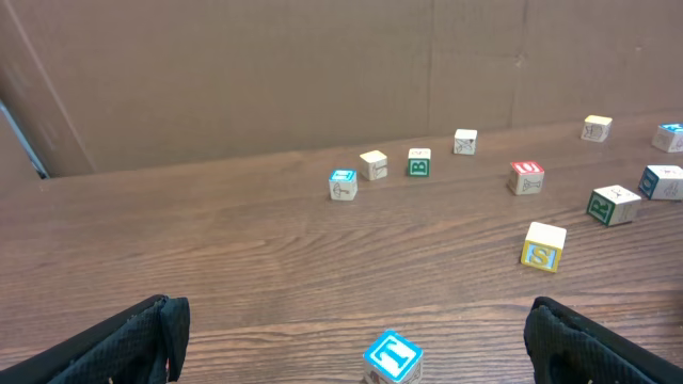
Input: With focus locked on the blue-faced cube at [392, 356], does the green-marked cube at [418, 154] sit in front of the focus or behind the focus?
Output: behind the focus
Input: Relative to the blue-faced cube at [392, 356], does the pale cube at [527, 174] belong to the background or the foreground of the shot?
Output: the background
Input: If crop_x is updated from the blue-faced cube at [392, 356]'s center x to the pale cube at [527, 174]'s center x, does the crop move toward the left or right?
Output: right
